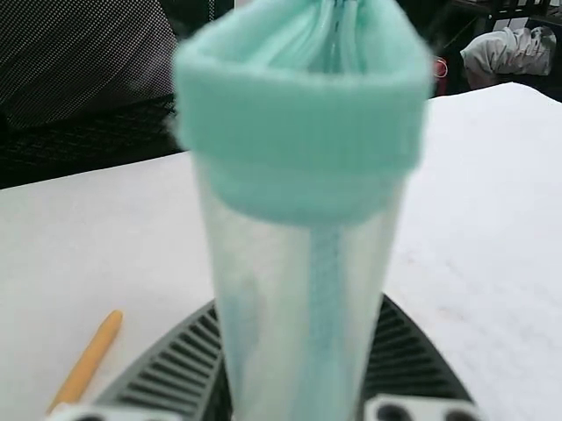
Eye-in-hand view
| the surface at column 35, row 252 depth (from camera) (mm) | 336 |
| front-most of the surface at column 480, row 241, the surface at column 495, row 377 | surface at column 495, row 377 |
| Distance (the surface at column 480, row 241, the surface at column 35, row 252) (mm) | 387 |
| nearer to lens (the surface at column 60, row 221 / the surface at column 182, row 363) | surface at column 182, row 363 |
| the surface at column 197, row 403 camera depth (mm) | 98 |
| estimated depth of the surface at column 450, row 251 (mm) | 346 |
